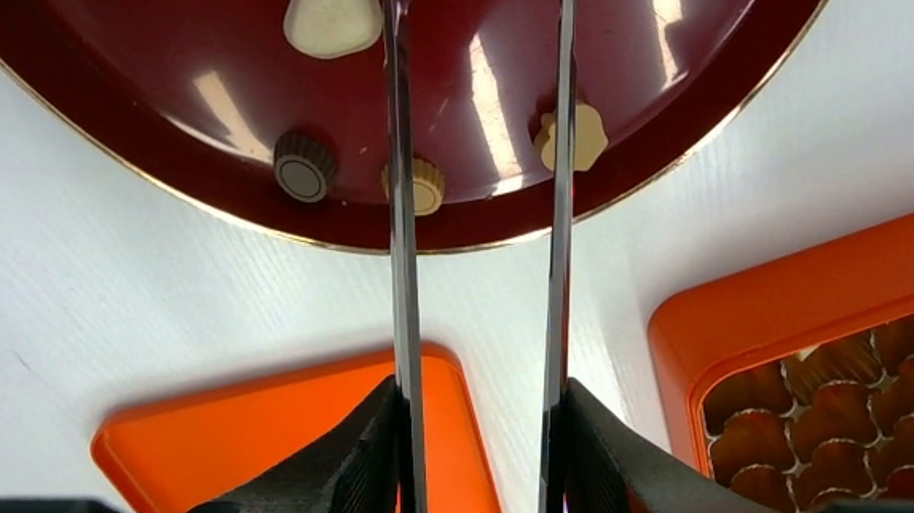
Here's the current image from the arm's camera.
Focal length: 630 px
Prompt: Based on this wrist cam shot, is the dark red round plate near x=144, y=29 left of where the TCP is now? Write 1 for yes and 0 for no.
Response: 1

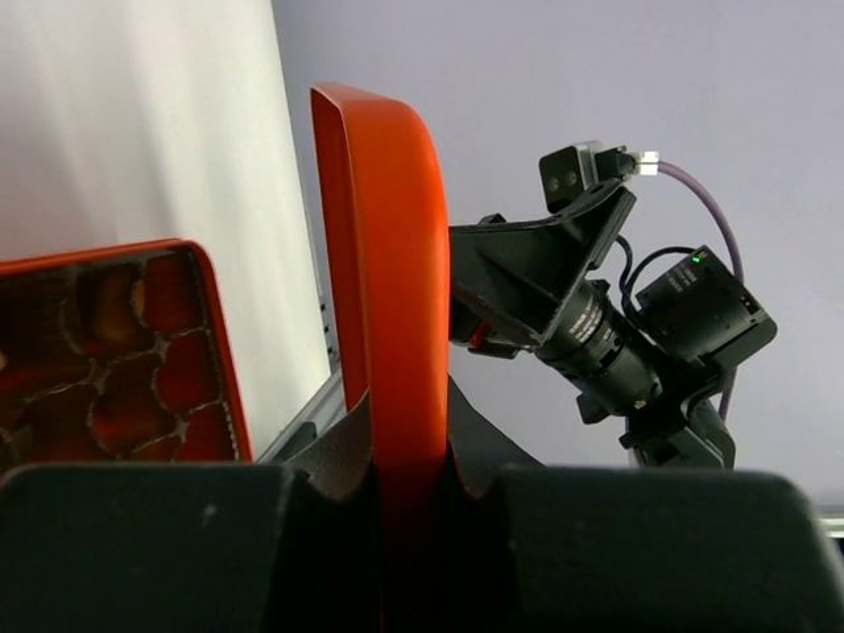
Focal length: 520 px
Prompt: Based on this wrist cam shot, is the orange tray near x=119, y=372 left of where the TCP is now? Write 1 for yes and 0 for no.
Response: 1

